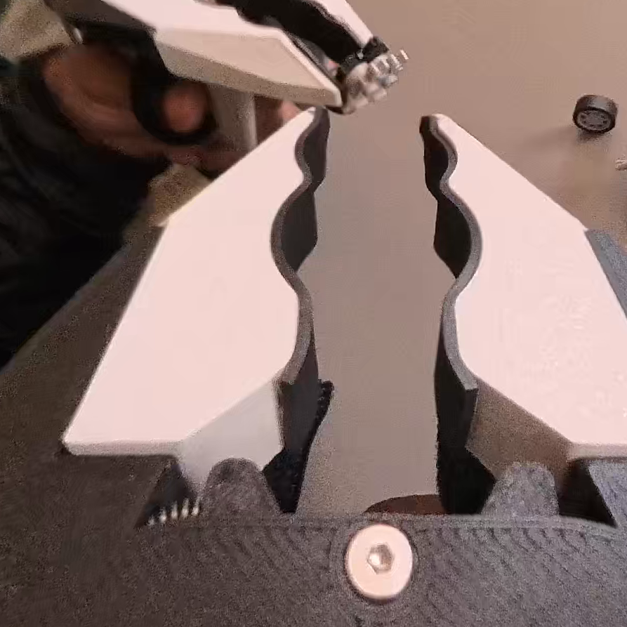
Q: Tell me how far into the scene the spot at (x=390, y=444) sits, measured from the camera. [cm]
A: 19.2 cm
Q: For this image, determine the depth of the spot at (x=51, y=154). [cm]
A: 28.4 cm
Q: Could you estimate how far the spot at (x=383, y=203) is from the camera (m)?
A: 0.234 m
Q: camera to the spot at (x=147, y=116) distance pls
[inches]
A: 8.2 in
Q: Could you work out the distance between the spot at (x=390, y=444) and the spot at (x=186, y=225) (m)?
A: 0.118 m
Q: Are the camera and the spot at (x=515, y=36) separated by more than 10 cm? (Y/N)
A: Y
